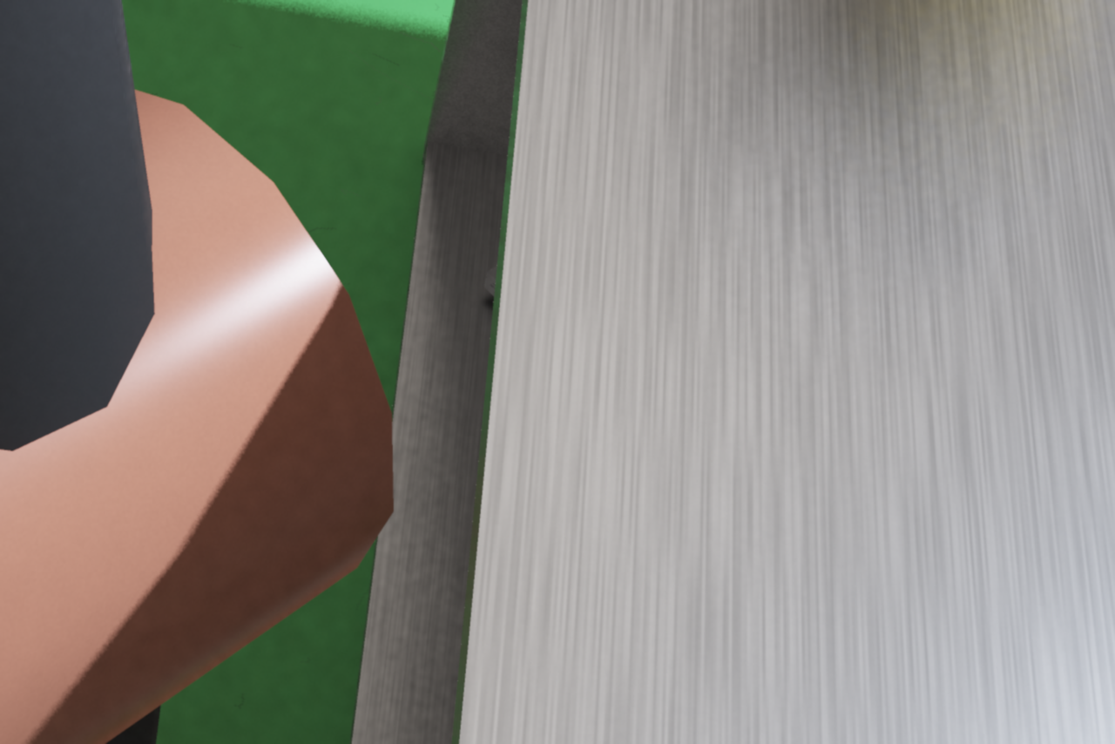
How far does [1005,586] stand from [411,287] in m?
0.380

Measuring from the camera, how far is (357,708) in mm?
632

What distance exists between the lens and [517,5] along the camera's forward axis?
732 mm

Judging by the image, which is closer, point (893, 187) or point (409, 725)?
point (893, 187)

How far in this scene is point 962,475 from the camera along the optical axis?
383mm

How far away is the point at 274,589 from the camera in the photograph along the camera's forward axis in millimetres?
424

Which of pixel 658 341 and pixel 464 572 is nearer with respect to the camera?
pixel 658 341

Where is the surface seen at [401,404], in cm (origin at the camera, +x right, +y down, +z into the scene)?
(-4.3, 0.9, 70.1)

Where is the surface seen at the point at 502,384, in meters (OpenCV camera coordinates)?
(-0.008, 0.002, 0.378)

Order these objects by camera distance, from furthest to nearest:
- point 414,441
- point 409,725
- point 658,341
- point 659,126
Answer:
point 414,441 → point 409,725 → point 659,126 → point 658,341

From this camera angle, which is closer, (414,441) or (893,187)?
(893,187)

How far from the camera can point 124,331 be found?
39.1 cm

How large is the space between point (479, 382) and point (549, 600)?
361mm

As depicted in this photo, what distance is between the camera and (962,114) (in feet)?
1.440

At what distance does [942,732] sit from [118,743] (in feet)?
0.537

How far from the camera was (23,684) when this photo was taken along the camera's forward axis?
0.384 metres

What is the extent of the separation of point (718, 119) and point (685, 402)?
6.4 cm

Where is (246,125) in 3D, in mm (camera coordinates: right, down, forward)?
(-95, -75, 777)

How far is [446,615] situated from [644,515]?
0.296 m

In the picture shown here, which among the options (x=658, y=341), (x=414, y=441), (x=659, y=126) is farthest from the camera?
(x=414, y=441)

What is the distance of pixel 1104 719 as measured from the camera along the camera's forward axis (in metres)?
0.357

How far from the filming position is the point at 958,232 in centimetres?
41.9
